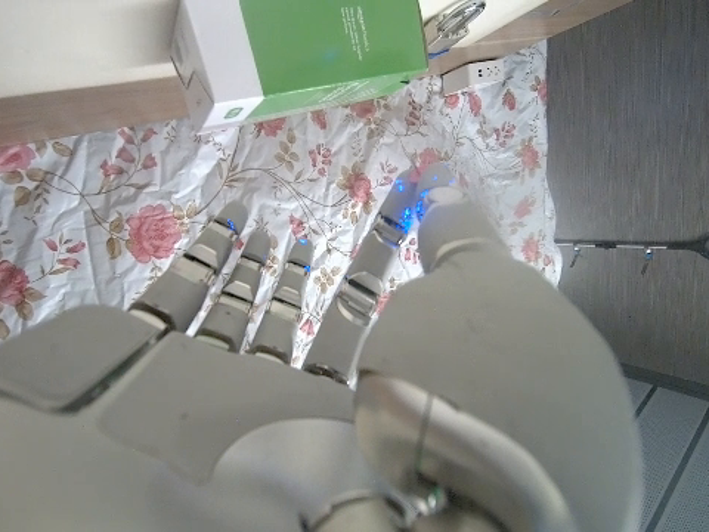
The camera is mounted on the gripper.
Prompt: Does the camera see the spot at pixel (x=309, y=71) from a shorter distance than the spot at pixel (x=612, y=133)?
Response: yes

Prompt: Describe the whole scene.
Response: A grey robotic hand with metallic joints reaches over a wrinkled white cloth printed with pink and red flowers. Beyond the fingers is a green and white box beside a pale, wood-edged surface, with a white power strip nearby. A dark grey surface is on the right.

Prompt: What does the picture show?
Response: A robotic hand is held over a floral cloth near a green and white box.

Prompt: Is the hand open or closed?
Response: Open, with fingers extended.

Prompt: I need to know if the spot at pixel (x=683, y=121) is closer than 300 centimetres to the camera.
Response: yes

Prompt: Tell me the distance from the viewpoint to the spot at pixel (x=220, y=495). Measure in cm.
Response: 4.9 centimetres

Prompt: Give me the range from the camera to the point at pixel (x=310, y=43). Measure in cm.
Response: 23.8 centimetres

